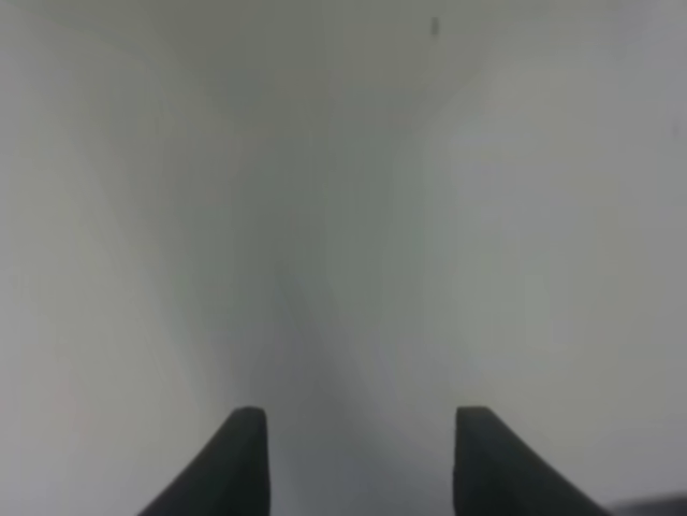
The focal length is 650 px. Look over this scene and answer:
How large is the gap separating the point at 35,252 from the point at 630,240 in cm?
22.4

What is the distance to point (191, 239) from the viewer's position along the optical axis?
0.250 meters

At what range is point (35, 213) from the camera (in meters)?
0.252

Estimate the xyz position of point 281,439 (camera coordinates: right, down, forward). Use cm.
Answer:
(-2.8, 8.5, 30.4)

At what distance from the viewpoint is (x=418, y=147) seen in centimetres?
21.9

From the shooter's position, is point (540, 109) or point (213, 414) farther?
point (213, 414)

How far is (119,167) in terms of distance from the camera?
237 mm

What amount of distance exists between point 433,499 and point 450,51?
21.2 cm

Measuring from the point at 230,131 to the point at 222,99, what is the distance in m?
0.011

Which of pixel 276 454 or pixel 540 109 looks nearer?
pixel 540 109

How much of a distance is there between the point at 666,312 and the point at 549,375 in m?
0.050

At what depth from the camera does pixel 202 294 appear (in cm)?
26.4

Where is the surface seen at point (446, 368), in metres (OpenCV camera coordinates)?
(0.043, 0.046, 0.268)

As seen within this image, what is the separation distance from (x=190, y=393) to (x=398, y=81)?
16.9 cm

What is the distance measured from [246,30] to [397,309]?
11.6 centimetres

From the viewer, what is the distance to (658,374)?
0.257 meters

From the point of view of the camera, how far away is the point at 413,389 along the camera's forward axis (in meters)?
0.277

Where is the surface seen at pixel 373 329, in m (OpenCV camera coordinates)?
(0.012, 0.030, 0.263)

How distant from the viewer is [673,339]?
0.247 meters

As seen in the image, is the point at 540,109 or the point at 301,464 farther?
the point at 301,464

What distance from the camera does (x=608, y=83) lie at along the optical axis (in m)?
0.201
